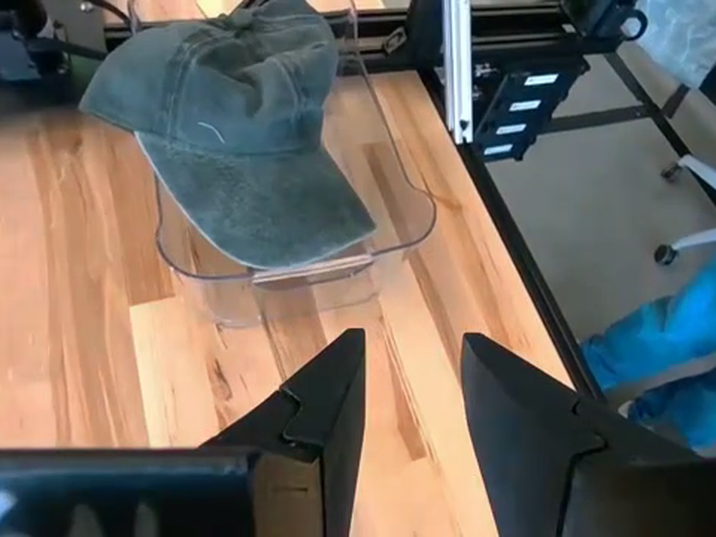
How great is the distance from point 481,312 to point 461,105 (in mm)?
211

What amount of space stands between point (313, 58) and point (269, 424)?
0.339 meters

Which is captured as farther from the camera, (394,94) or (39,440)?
(394,94)

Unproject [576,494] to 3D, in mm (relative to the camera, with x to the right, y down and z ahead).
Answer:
(28, 28, 59)

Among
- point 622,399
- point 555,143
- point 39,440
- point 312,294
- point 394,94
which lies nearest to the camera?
point 39,440

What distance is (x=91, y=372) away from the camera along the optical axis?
1.103 feet

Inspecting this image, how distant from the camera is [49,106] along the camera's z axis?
40.2 cm

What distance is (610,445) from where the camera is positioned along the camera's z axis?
2.30 inches

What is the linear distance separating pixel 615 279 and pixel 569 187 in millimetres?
365

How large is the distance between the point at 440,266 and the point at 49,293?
30.2cm

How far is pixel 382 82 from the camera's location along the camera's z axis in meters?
0.511

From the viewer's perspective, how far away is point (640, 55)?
2.034 m

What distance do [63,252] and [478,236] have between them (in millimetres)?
339

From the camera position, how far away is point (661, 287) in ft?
4.978

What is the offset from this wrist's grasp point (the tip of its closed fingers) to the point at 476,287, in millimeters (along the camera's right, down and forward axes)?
(88, -4, 306)

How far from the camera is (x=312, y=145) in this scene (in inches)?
14.67

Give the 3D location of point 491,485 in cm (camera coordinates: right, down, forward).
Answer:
(2.5, 4.0, 8.7)

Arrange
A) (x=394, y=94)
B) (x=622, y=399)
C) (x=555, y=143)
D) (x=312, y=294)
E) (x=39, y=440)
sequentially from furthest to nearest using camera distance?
(x=555, y=143) → (x=622, y=399) → (x=394, y=94) → (x=312, y=294) → (x=39, y=440)

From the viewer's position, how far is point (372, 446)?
1.120ft

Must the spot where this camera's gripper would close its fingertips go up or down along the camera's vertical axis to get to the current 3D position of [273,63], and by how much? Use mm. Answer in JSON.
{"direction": "up", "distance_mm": 165}

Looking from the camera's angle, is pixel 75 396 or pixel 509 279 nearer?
pixel 75 396

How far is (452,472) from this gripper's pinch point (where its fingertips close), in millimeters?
270

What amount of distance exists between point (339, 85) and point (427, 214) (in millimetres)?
171

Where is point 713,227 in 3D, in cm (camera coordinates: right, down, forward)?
(129.1, -14.9, 167.6)

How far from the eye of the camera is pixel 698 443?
3.453 feet

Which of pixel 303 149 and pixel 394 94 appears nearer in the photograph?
pixel 303 149

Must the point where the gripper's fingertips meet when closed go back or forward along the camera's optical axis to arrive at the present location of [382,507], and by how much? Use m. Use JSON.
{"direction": "forward", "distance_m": 0.216}
